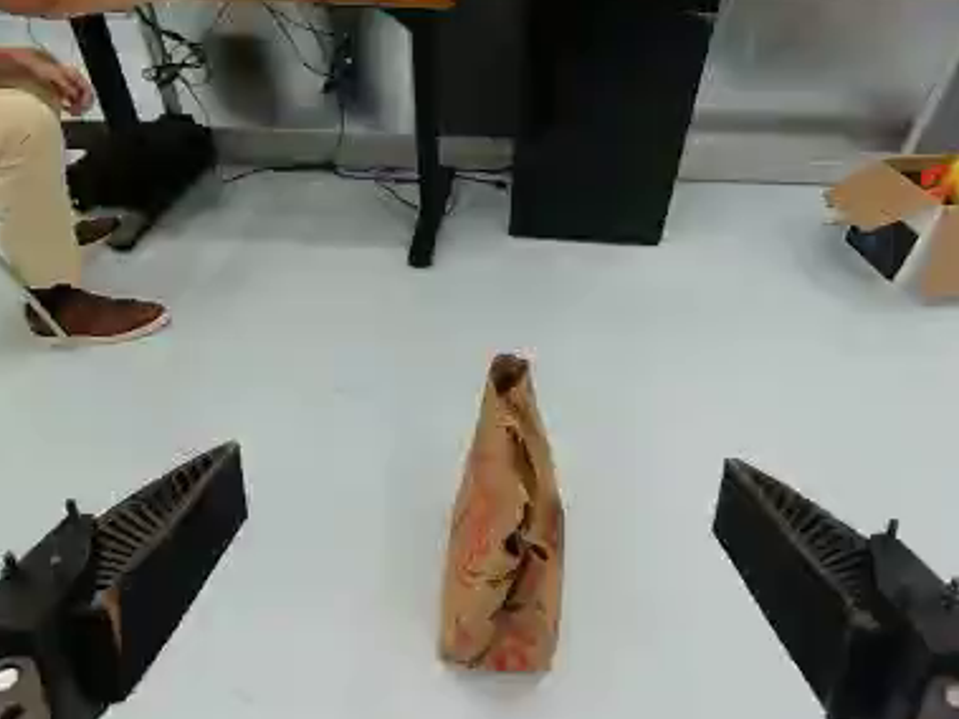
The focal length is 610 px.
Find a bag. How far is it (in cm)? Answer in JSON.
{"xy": [502, 565], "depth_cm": 76.2}
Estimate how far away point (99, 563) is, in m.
0.126
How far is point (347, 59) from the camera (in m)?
1.898
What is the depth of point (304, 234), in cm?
180.4
